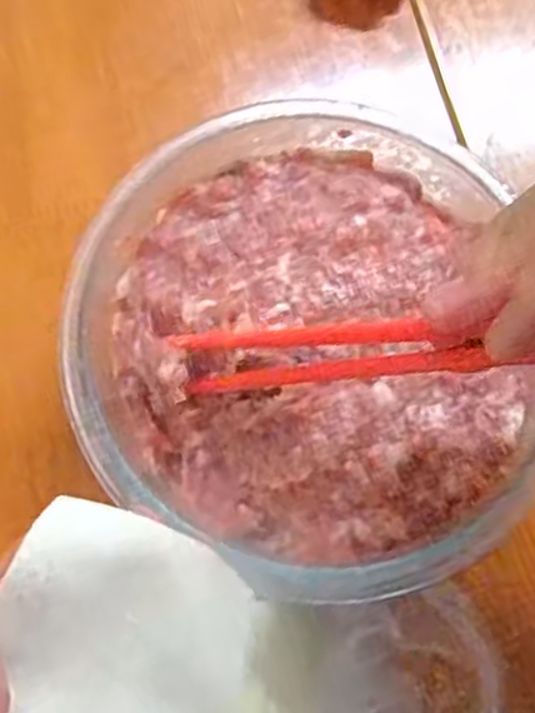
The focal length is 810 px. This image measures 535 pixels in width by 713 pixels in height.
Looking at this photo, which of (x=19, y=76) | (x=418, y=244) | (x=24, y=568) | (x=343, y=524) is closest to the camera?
(x=24, y=568)

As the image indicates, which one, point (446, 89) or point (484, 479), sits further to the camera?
point (446, 89)

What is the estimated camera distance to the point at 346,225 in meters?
0.289

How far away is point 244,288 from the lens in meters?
0.276

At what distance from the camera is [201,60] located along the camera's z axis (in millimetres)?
377

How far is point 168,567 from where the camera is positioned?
0.736 ft

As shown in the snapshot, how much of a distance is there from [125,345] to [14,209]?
4.13 inches

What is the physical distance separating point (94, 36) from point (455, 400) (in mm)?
248

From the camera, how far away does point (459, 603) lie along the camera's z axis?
29.5 centimetres

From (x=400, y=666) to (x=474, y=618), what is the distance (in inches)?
1.32

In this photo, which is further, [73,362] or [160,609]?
[73,362]

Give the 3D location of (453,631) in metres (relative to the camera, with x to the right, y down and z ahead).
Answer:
(0.065, 0.094, 0.292)

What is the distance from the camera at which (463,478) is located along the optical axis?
0.263m

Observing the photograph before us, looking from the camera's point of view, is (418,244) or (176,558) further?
(418,244)

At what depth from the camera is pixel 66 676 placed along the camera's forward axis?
0.222m

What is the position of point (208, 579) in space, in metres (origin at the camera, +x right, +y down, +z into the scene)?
(-0.016, 0.060, 0.229)

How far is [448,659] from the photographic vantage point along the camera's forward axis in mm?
289

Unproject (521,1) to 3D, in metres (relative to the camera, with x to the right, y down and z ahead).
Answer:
(0.129, -0.179, 0.389)

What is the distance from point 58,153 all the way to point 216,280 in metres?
0.127

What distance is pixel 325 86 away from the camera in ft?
1.219

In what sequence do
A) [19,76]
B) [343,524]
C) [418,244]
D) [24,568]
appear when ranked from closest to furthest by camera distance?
[24,568], [343,524], [418,244], [19,76]

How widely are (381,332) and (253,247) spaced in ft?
0.213
